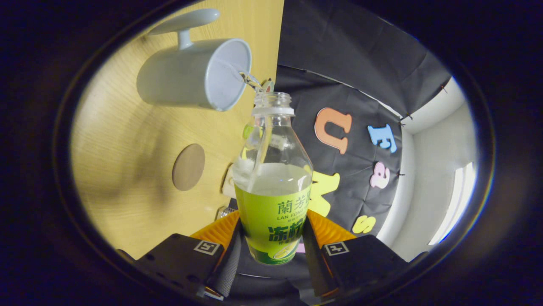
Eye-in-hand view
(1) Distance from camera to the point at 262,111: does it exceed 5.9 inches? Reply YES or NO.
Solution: NO.
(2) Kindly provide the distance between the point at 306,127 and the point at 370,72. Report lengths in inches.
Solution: 29.8 inches.
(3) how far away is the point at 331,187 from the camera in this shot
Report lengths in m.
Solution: 0.797 meters.
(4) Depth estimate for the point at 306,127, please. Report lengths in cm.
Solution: 78.8 centimeters.
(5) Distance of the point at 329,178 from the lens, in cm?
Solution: 79.9 centimeters.
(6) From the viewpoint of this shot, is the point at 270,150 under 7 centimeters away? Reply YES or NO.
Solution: NO.
